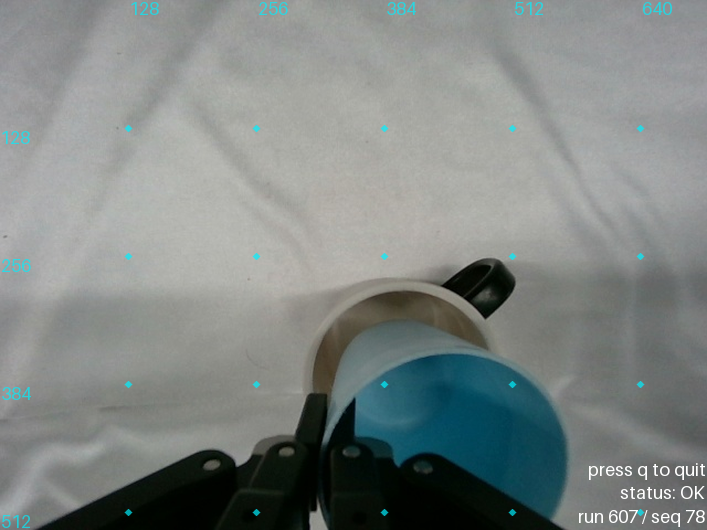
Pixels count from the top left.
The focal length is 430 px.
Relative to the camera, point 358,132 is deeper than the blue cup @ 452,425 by 3.2 inches.
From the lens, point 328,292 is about 11.2 inches away.
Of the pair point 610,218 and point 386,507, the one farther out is point 610,218.
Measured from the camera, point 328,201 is 11.1 inches away.
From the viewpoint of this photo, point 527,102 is 11.0 inches away.
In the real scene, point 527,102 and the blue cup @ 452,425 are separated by 8.3 inches, point to point.
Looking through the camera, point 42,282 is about 11.1 inches away.
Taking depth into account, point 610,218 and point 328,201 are 7.4 inches apart.
